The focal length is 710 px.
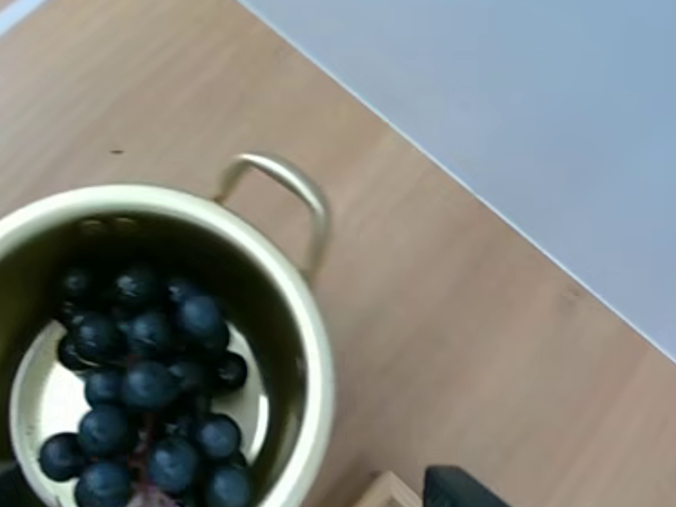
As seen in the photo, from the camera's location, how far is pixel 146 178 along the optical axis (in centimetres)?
37.5

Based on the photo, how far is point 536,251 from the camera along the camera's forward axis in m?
0.389

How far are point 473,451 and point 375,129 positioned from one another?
0.600ft

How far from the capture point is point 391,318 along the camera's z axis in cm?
36.5

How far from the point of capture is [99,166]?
14.75 inches

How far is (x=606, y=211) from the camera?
1.090ft

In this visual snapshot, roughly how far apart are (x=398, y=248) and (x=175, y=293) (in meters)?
0.133

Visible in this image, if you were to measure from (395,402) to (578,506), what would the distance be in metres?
0.103

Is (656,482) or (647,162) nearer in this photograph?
(647,162)

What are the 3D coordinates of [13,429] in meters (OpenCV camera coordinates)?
(-0.150, 0.081, 0.313)

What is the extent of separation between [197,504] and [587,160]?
0.221 meters

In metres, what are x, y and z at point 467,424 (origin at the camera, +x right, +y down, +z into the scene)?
(0.065, 0.085, 0.350)

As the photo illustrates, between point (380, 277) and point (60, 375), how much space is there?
0.548 ft

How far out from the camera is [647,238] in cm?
32.5

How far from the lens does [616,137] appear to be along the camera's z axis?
0.295 m

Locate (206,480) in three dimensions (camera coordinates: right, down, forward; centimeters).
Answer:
(-5.2, 8.9, 26.9)

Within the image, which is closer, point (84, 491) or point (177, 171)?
point (84, 491)

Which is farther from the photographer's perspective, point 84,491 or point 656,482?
point 656,482

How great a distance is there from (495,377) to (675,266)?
99mm

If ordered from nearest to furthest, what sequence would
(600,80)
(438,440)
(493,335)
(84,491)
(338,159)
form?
(84,491), (600,80), (438,440), (493,335), (338,159)

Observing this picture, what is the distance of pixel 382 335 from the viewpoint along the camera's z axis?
361 millimetres

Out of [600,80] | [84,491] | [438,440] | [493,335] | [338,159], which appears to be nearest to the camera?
[84,491]

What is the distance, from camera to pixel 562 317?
37.7 centimetres
